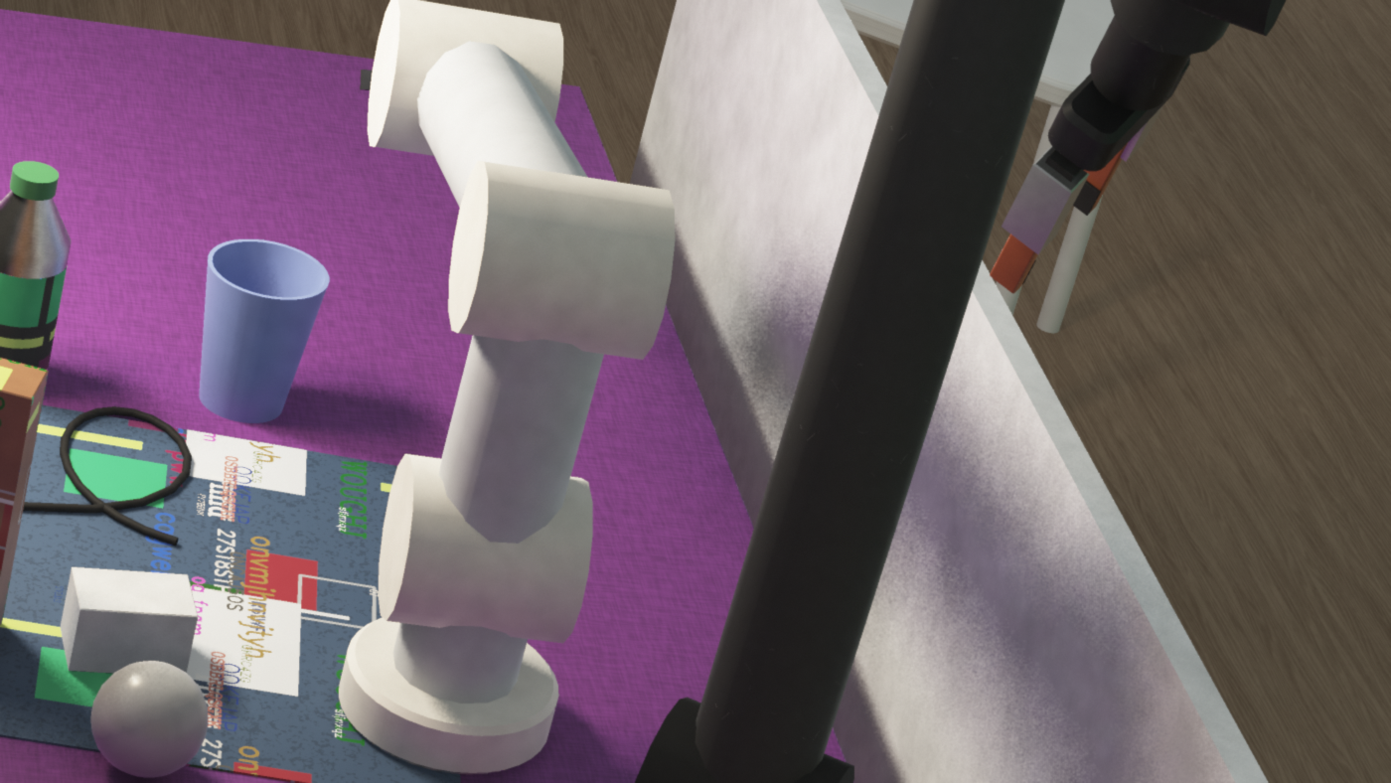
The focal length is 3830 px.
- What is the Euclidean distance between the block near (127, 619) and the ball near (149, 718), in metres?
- They're about 0.12 metres apart.
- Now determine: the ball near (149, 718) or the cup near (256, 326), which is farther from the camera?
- I think the cup.
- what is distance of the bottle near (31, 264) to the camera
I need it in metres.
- Looks like 2.50 metres.
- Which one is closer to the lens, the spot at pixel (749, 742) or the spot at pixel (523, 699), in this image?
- That's the spot at pixel (749, 742).
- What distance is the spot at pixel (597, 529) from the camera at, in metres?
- About 2.58 metres.
